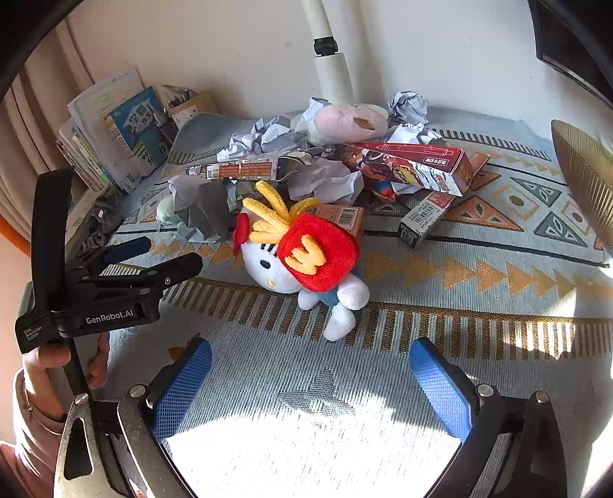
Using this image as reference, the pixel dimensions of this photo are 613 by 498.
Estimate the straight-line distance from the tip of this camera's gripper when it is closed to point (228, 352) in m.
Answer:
0.05

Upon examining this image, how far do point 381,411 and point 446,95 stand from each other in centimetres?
42.5

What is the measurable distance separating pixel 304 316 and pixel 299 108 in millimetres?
404

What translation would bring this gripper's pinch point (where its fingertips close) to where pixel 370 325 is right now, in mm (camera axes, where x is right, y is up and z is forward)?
(33, 5, -5)

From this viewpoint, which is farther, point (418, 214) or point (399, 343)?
point (418, 214)

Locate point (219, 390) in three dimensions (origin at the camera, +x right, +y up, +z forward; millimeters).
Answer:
(-52, -72, 120)

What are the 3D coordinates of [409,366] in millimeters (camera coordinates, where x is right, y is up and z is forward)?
(51, -50, 105)

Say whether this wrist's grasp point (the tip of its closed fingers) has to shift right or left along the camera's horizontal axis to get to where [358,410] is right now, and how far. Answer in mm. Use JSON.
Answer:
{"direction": "right", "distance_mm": 23}

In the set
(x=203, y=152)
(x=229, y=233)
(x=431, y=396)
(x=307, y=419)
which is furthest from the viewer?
(x=203, y=152)

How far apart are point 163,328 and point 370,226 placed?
17.8 centimetres

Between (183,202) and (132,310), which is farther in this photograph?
(183,202)

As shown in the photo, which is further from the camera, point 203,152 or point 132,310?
point 203,152

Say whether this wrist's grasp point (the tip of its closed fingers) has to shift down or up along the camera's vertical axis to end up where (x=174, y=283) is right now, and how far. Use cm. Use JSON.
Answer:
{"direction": "up", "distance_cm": 2.5}

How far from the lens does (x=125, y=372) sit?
0.14 metres

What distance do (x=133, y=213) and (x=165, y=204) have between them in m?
0.17

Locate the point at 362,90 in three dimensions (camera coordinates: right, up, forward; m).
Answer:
(0.092, 0.301, 0.310)

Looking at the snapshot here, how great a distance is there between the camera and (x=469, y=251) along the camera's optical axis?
0.436ft

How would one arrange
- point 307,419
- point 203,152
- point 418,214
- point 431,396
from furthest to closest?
1. point 203,152
2. point 418,214
3. point 307,419
4. point 431,396

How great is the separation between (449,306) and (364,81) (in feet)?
1.23

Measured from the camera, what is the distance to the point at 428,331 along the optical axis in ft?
0.37

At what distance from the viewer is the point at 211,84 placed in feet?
1.17

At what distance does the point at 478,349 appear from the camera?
0.10m

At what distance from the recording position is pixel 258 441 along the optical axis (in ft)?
0.32

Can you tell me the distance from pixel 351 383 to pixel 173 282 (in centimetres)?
13.7

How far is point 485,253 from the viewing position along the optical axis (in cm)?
12.8

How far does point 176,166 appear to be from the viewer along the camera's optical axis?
382mm

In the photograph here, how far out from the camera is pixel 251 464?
90mm
